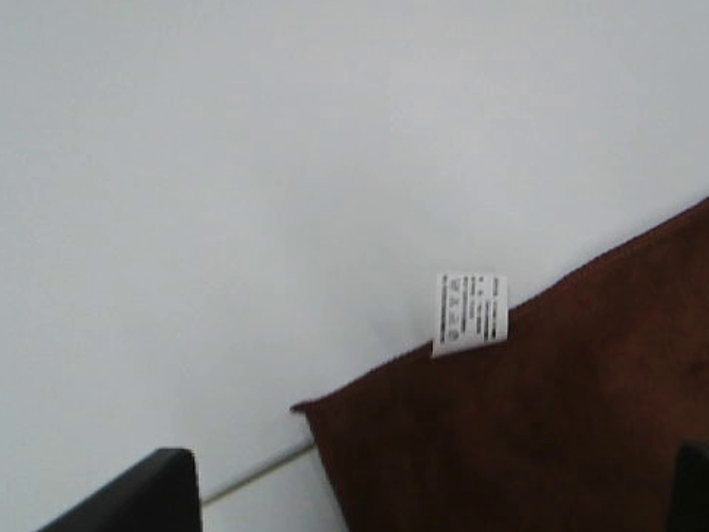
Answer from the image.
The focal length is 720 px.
How much reach is still needed along the approach axis to get level with the dark brown towel at pixel column 500, row 475 in millimetres?
About 105 millimeters
Give the horizontal offset in the image from the fingertips to the dark brown towel at pixel column 500, row 475. In millimetres, please.
24 millimeters right
